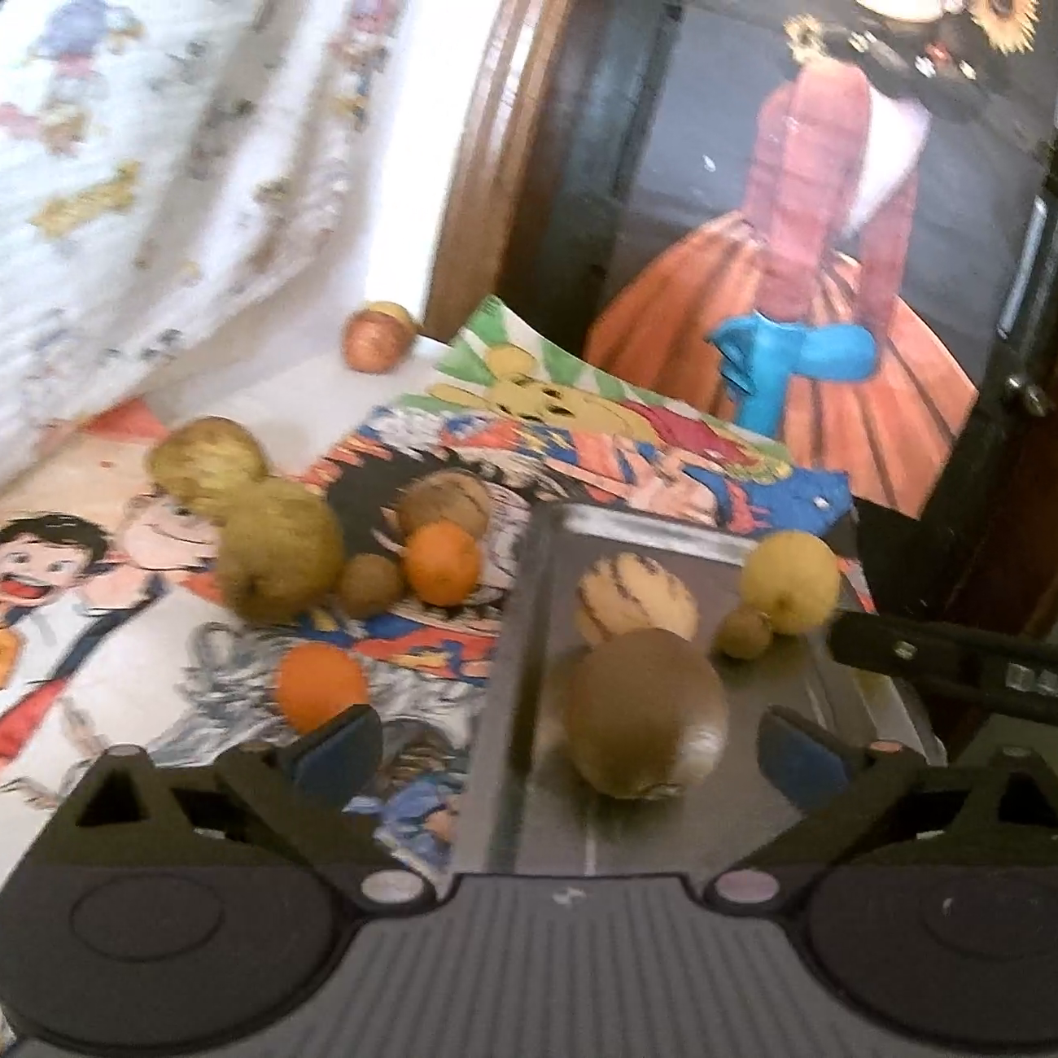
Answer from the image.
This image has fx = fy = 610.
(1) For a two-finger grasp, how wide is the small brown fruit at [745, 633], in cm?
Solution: 3 centimeters
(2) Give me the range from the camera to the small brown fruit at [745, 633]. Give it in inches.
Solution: 11 inches
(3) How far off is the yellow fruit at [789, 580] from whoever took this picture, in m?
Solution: 0.29 meters
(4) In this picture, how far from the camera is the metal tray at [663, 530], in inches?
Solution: 15 inches
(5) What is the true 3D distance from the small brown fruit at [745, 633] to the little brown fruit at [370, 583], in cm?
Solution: 17 centimeters
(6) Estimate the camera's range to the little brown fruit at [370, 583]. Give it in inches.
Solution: 10 inches
